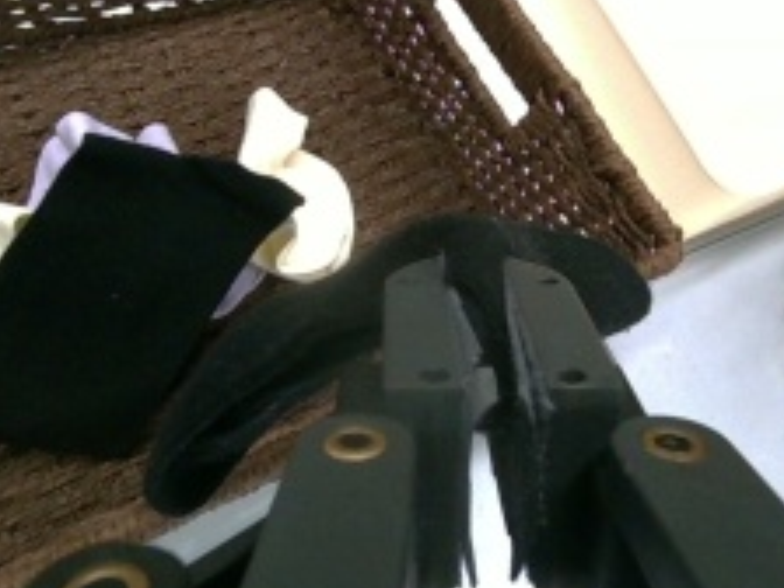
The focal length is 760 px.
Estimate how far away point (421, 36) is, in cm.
39.2
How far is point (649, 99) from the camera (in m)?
0.399
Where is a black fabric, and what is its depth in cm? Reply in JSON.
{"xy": [57, 362], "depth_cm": 28.6}
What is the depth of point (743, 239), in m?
0.467
